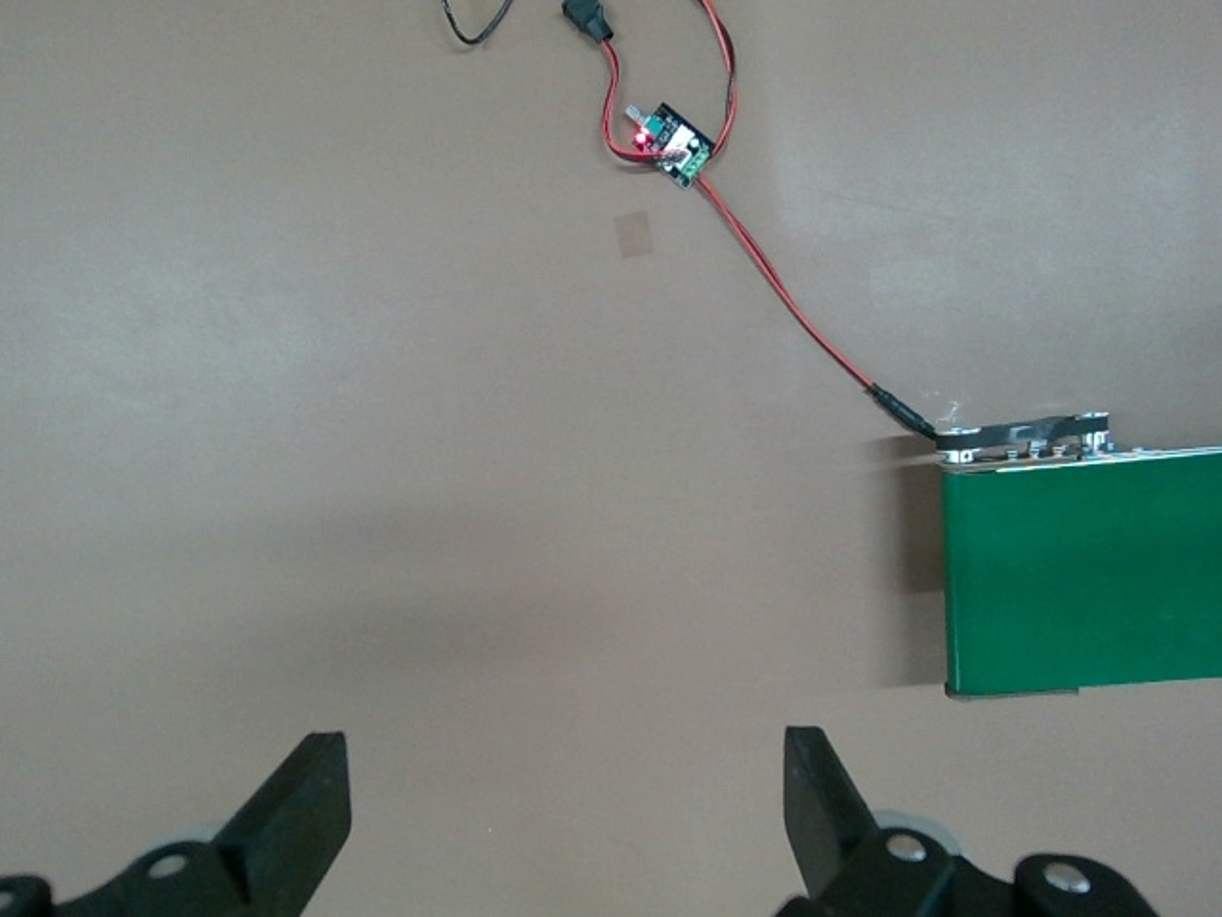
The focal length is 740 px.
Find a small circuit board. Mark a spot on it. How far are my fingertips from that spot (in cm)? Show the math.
Where the fingertips would meet: at (570, 746), depth ≈ 16.4 cm
Small circuit board: at (663, 132), depth ≈ 50.5 cm
Ahead = object depth − fingertip depth = 50.5 − 16.4 = 34.1 cm
Right of the fingertips ≈ 4.2 cm
Down from the fingertips ≈ -29.1 cm
Total distance = √(ahead² + right² + down²) = √(34.1² + 4.2² + (-29.1)²) = 45.0 cm
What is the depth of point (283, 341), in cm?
54.3
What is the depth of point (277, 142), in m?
0.525
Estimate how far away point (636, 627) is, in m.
0.559
